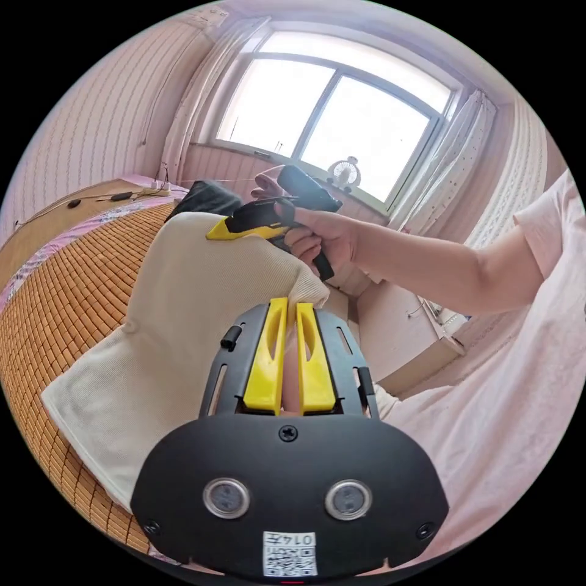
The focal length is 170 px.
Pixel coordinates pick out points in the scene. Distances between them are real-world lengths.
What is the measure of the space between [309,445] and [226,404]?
3.5cm

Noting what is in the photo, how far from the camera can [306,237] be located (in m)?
0.21

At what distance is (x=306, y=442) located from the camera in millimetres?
43

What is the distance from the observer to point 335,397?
0.206 feet

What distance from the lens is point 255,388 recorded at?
0.213 ft

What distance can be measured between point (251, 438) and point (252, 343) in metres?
0.05

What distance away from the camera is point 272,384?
2.64 inches

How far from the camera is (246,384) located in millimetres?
66

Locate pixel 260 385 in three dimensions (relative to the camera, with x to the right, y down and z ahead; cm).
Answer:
(-1.5, 3.6, 6.6)

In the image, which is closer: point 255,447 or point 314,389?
point 255,447

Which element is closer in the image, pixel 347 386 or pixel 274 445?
pixel 274 445

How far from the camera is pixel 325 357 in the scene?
0.262ft

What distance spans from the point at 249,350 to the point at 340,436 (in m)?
0.06

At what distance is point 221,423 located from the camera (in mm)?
46

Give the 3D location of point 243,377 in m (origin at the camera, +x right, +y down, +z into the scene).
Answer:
(-0.022, 0.034, 0.068)

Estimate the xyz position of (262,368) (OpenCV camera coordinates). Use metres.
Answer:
(-0.015, 0.031, 0.073)

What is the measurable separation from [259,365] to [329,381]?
33 mm

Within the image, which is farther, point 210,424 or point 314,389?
point 314,389

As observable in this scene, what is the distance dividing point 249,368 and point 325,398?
3.5 centimetres

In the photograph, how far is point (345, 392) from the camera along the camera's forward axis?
6.4cm
